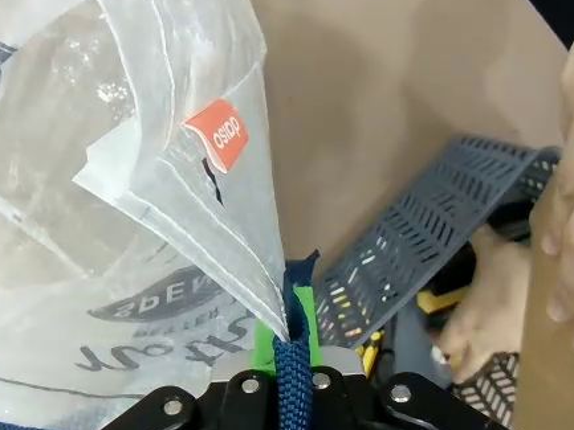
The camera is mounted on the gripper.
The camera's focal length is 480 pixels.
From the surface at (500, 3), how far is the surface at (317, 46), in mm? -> Around 167 mm.
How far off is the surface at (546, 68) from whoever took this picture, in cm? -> Around 37.5 cm.
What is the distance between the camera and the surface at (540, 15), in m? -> Around 0.360 m.
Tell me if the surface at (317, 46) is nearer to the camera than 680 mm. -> Yep.
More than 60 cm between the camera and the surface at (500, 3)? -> Nope.
